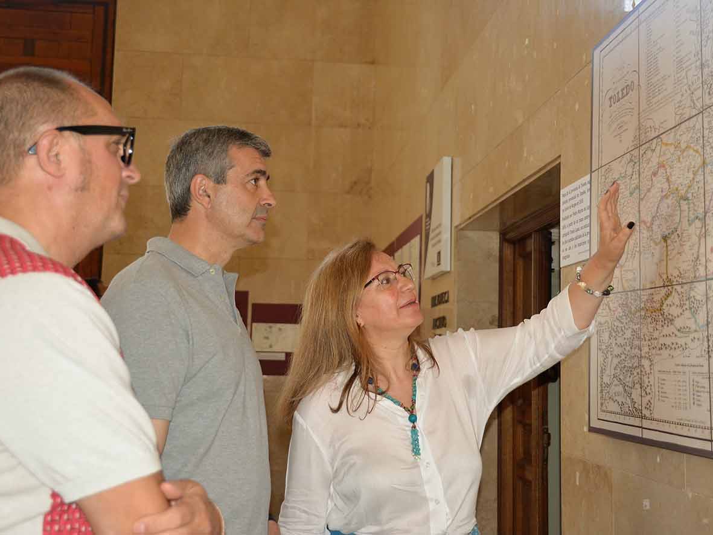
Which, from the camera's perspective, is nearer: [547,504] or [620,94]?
[620,94]

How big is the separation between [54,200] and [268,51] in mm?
6508

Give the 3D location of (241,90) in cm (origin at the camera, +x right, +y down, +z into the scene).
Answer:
(-107, -164, 721)

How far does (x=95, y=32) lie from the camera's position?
722cm

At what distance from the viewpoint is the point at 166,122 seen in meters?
7.08

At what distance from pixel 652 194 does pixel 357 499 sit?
1195 mm

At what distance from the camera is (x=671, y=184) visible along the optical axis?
207 cm

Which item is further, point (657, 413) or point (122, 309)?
point (657, 413)

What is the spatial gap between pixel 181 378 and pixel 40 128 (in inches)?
26.2

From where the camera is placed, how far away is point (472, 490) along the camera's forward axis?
2180 mm

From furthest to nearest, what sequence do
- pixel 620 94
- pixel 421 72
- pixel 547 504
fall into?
1. pixel 421 72
2. pixel 547 504
3. pixel 620 94

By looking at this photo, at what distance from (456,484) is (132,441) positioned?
1.43 meters

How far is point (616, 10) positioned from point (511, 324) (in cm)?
217

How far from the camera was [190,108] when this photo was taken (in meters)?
7.12

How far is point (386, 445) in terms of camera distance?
221 cm

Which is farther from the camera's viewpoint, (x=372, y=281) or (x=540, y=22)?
(x=540, y=22)

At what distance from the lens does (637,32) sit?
228 cm

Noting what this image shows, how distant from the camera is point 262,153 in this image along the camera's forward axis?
223 centimetres

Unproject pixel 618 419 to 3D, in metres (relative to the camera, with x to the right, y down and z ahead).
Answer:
(0.79, 0.46, 2.34)

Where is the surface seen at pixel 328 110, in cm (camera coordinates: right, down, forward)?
(-26, -146, 727)

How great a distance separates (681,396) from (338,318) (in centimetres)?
103

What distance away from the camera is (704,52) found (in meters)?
1.92

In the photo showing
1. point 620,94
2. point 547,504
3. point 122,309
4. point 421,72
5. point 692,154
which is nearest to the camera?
point 122,309
